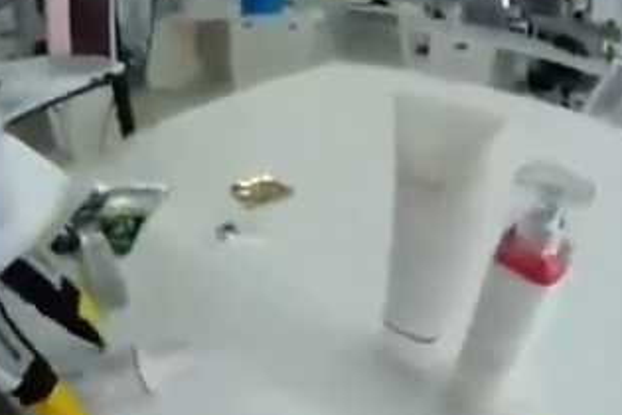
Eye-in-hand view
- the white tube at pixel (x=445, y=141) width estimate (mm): 50
